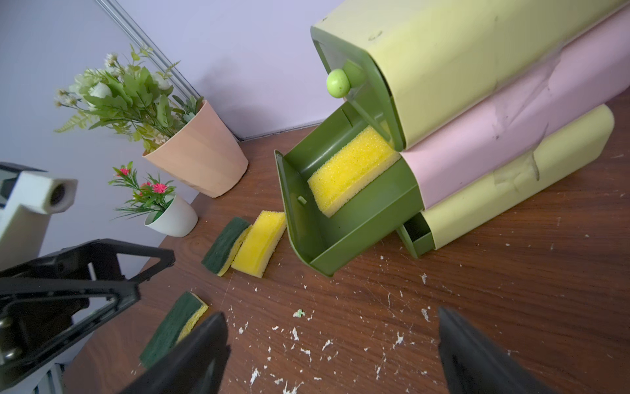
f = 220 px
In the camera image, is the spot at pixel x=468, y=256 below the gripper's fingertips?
No
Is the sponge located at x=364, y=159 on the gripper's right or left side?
Right
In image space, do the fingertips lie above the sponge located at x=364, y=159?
No
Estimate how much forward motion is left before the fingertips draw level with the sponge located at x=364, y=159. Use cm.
21.7 centimetres
